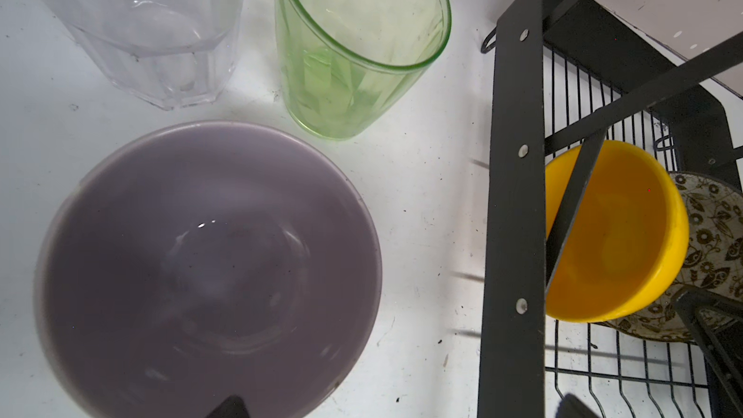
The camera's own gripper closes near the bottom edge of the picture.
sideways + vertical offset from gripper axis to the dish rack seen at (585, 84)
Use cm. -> Right: 20.4 centimeters, up: 6.3 centimeters.
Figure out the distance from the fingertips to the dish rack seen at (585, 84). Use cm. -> Approx. 37.3 centimeters.
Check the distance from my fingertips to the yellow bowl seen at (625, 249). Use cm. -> Approx. 17.9 centimeters.
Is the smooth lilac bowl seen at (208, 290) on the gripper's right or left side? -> Left.
